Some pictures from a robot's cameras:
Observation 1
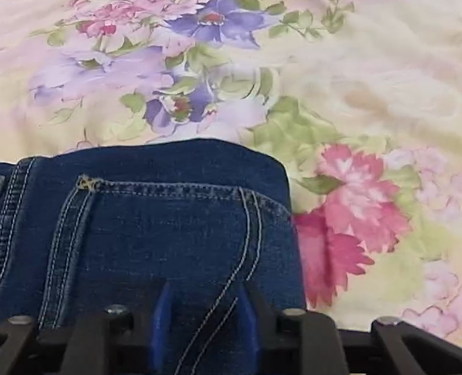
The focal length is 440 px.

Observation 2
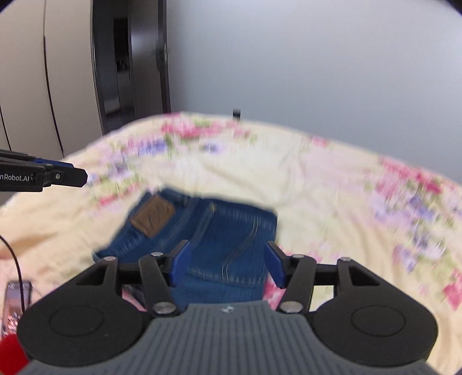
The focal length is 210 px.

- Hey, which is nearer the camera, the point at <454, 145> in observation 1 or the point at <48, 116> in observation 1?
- Out of the point at <454, 145> in observation 1 and the point at <48, 116> in observation 1, closest to the camera is the point at <454, 145> in observation 1.
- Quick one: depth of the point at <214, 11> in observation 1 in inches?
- Measured from the camera, the point at <214, 11> in observation 1 is 16.8 inches away.
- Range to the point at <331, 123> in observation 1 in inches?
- The estimated depth of the point at <331, 123> in observation 1 from the camera is 11.7 inches.
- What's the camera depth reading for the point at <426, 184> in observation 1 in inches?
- The point at <426, 184> in observation 1 lies at roughly 10.1 inches from the camera.
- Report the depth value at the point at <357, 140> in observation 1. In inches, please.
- The camera sees the point at <357, 140> in observation 1 at a depth of 11.2 inches.
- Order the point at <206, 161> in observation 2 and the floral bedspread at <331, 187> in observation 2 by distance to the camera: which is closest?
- Depth-wise, of the point at <206, 161> in observation 2 and the floral bedspread at <331, 187> in observation 2, the nearer is the floral bedspread at <331, 187> in observation 2.
